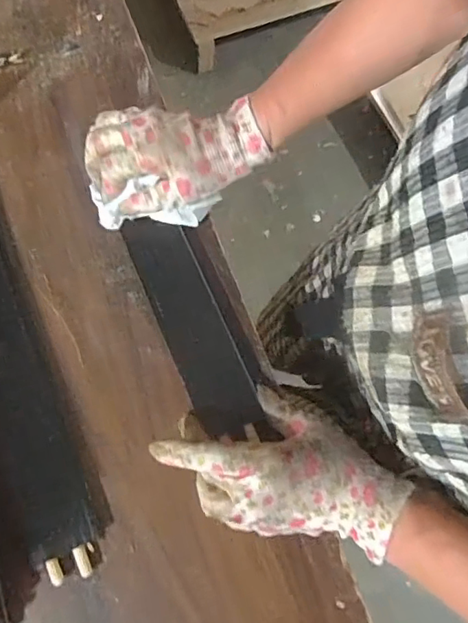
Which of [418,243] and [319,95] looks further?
[319,95]

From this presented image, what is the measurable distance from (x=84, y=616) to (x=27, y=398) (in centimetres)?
15.7

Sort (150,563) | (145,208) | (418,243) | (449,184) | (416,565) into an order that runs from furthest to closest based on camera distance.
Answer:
(145,208) → (150,563) → (416,565) → (418,243) → (449,184)

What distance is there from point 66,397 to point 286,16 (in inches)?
52.61

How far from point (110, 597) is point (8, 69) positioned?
0.47 m

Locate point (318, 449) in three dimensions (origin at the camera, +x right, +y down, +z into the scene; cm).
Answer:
(5.5, 9.2, 35.8)

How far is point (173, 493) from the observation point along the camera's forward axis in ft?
1.30

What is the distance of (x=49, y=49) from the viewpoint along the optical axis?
0.50 meters

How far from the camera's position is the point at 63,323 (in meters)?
0.42

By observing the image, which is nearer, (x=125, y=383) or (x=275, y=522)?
(x=275, y=522)

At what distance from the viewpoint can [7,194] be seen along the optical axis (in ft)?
1.48

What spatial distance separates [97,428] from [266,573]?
0.535ft

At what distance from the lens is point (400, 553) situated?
346 millimetres

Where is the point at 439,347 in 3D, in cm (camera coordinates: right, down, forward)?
(8.5, 1.5, 22.7)

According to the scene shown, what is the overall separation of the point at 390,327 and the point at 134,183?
23.7 cm

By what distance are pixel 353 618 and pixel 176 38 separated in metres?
1.49

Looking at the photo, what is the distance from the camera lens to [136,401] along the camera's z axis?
41.2cm

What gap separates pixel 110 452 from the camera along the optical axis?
1.306 ft

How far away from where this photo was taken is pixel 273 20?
1.39 m

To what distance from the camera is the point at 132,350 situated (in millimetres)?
420

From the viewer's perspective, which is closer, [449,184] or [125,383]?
[449,184]

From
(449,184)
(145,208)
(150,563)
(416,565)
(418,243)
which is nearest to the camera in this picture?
(449,184)

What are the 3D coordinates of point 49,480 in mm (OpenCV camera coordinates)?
(-136, 122, 376)
